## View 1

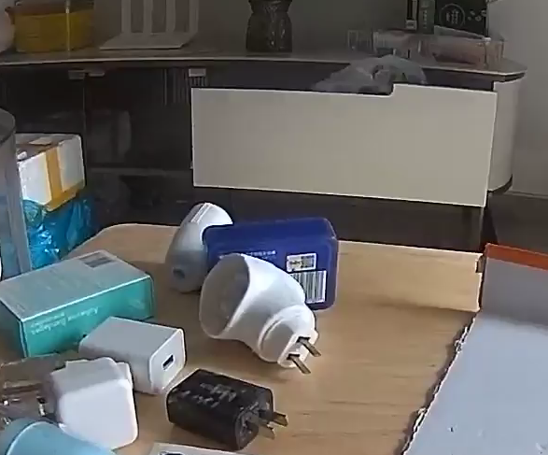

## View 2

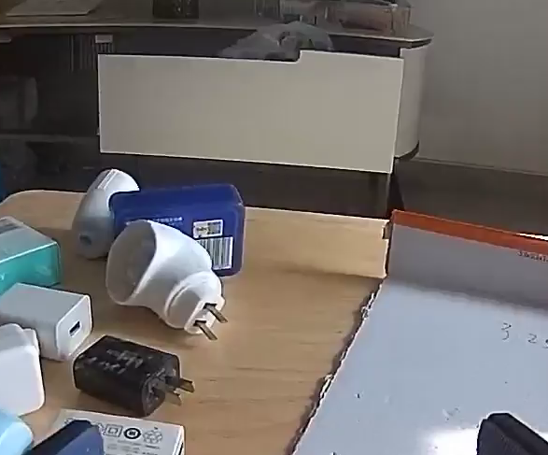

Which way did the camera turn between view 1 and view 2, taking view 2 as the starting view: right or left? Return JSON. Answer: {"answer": "left"}
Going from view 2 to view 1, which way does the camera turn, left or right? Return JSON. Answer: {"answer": "left"}
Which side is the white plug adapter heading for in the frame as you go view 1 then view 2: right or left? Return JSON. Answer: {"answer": "left"}
